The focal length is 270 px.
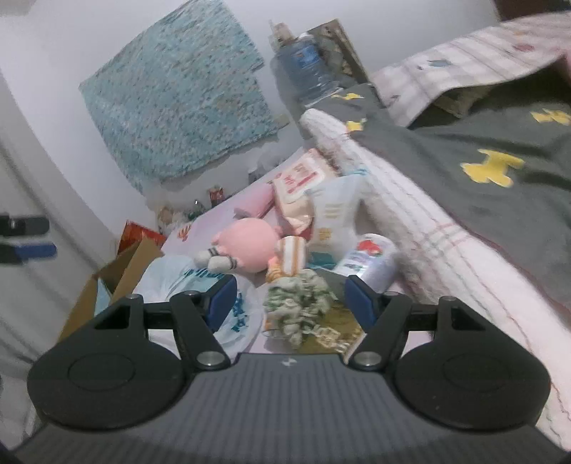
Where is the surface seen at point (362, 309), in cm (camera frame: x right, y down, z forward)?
(2.8, 3.5, 9.7)

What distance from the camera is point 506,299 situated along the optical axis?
139 mm

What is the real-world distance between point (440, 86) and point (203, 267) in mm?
463

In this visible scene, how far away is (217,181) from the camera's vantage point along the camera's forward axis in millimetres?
1985

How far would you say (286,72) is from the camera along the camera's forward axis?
1539 mm

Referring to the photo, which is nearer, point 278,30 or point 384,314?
point 384,314

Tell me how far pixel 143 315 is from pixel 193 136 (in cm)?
192.2

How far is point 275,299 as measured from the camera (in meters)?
0.246

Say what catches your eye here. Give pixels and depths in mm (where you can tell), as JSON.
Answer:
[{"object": "pink plush toy", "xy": [246, 246], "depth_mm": 364}, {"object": "pink mat", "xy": [194, 228], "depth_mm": 713}, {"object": "crumpled green-and-white cloth", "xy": [297, 303], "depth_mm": 243}, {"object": "cardboard box", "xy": [125, 271]}, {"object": "white plastic bag", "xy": [186, 281], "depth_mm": 344}]

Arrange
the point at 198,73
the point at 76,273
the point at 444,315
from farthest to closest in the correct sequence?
the point at 198,73 → the point at 76,273 → the point at 444,315

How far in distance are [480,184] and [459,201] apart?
48 mm

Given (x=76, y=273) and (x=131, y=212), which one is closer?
(x=76, y=273)

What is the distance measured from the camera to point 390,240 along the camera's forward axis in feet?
0.834

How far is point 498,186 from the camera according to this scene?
0.738 feet

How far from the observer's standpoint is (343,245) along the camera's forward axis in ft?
0.990

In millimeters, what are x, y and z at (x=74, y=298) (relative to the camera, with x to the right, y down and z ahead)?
(-1331, 492, 1193)

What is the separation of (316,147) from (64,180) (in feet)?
5.329

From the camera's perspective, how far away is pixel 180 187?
195.6cm
